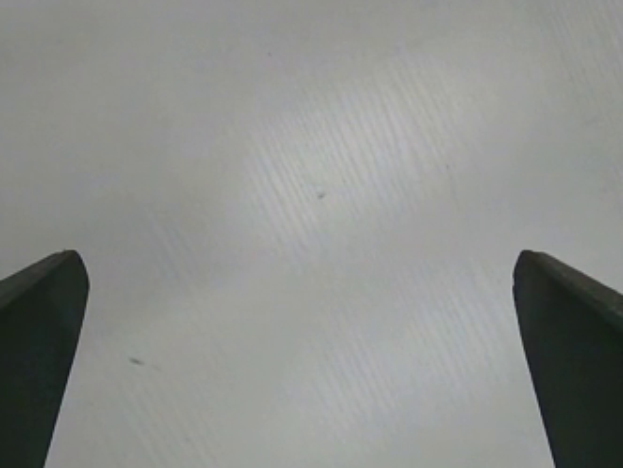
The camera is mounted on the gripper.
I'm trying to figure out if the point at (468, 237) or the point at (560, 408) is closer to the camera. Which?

point at (560, 408)

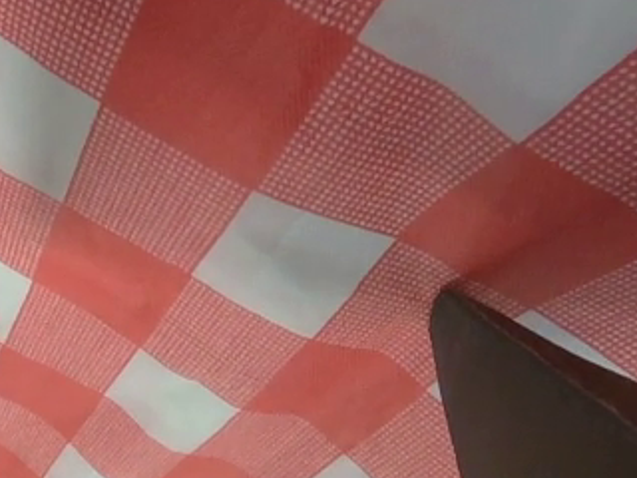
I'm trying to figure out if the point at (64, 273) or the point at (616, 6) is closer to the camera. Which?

point at (616, 6)

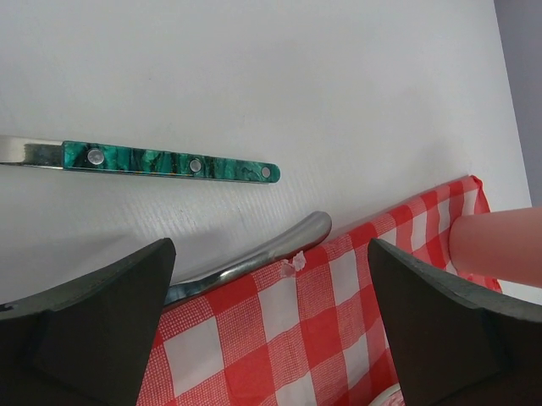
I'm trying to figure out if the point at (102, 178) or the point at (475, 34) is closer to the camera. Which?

point at (102, 178)

